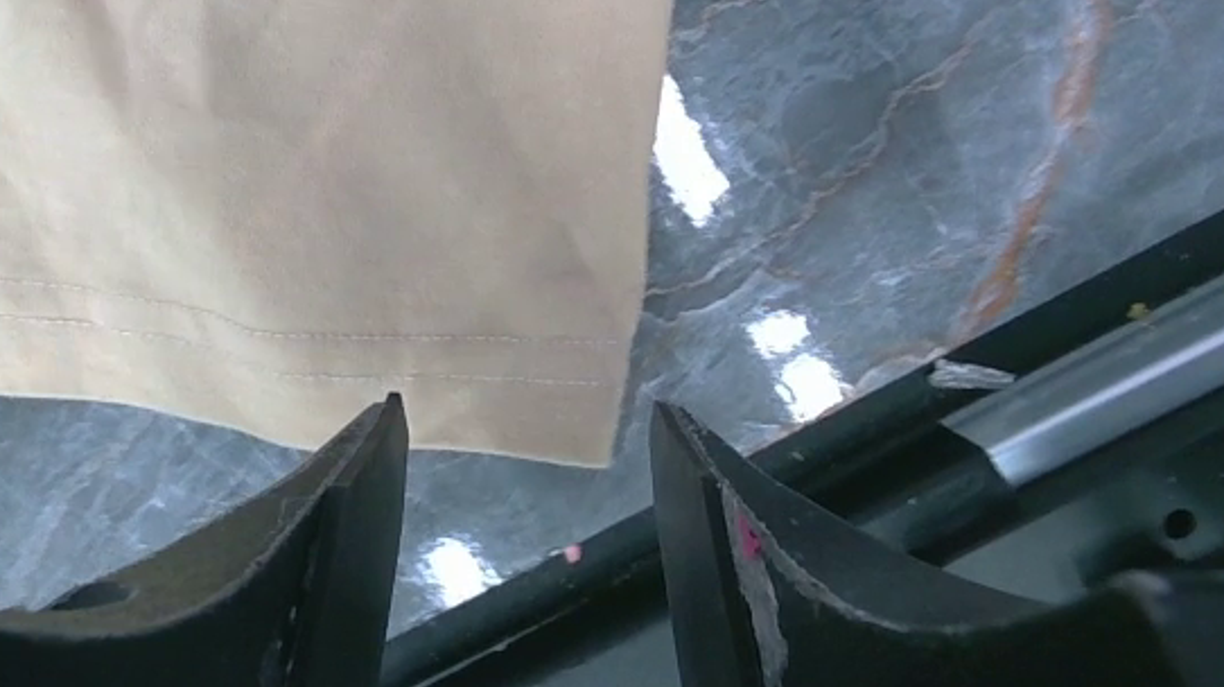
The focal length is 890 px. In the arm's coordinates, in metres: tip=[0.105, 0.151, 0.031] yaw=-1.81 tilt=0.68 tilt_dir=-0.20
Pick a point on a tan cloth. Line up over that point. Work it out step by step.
Tan cloth: pixel (240, 71)
Going straight down, the gripper lands at: (533, 384)
Gap right in the image ~ -0.053 m
Gap up in the image ~ 0.060 m
Image right, in the arm's axes = (cos(yaw), sin(yaw)) = (cos(-1.81), sin(-1.81)) = (-0.237, -0.972)
Image up, in the arm's axes = (-sin(yaw), cos(yaw)) = (0.972, -0.237)
Move = gap right * image right + gap up * image up = -0.053 * (-0.237, -0.972) + 0.060 * (0.972, -0.237) = (0.071, 0.037) m
Target = tip + move = (0.105, 0.151) + (0.071, 0.037) = (0.176, 0.188) m
Distance to move = sqrt(0.071**2 + 0.037**2) = 0.080 m
Lined up before moving (within 0.02 m)? 0.080 >= 0.02, so no
